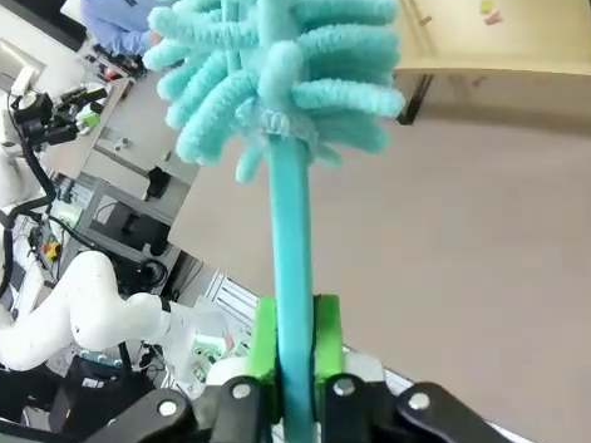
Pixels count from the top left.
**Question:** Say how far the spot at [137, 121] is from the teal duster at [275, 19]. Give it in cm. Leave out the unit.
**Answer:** 442.1

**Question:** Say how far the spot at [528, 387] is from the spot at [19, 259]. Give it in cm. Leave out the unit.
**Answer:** 304.2

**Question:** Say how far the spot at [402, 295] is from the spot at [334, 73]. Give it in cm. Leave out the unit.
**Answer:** 60.5

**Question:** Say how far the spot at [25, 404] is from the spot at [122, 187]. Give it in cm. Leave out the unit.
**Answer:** 174.4

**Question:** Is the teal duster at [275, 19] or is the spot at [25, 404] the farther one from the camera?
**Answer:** spot at [25, 404]

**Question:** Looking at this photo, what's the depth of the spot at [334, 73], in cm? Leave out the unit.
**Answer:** 11.0

